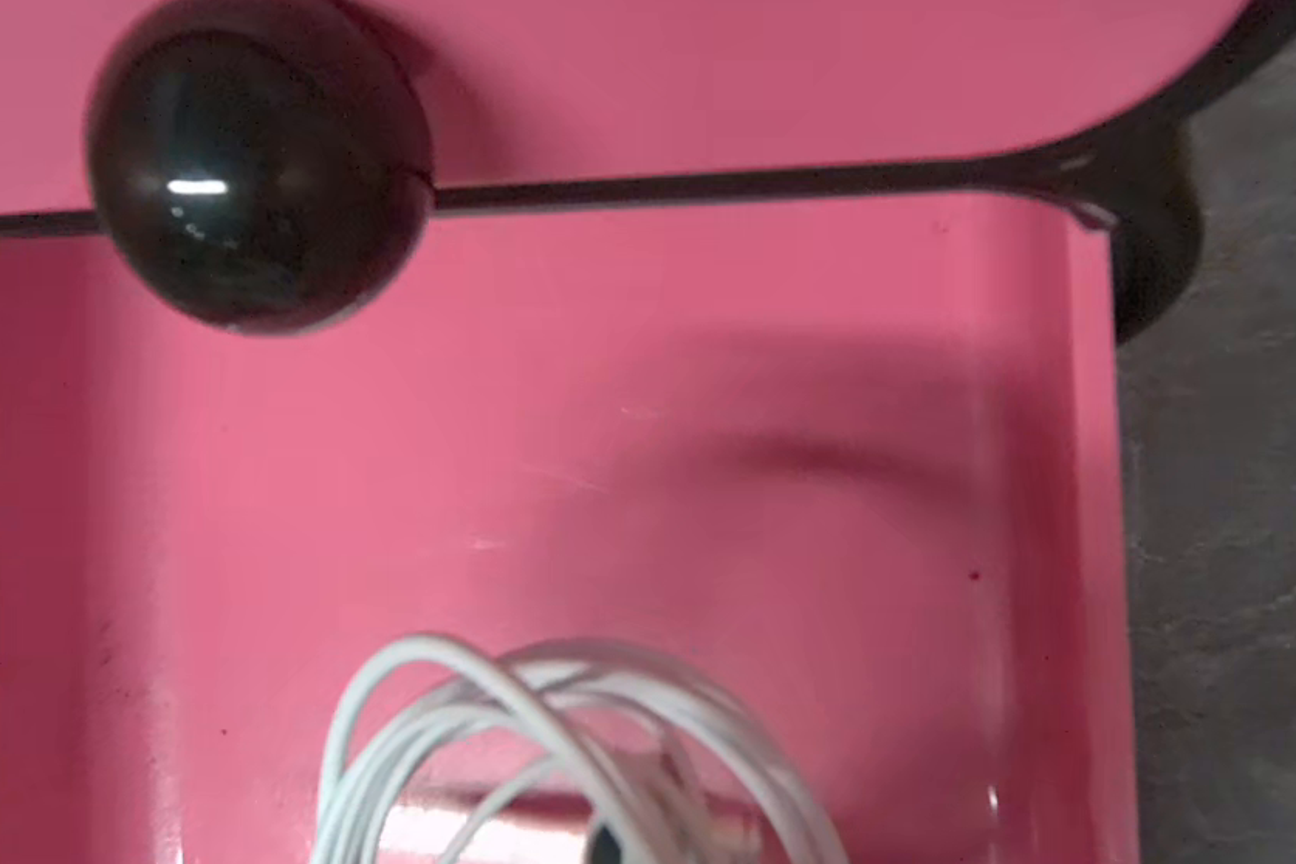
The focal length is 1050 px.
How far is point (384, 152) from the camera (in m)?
0.10
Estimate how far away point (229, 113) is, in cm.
8.9
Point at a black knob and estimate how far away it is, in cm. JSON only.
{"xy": [254, 150], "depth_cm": 8.9}
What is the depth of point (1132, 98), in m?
0.10
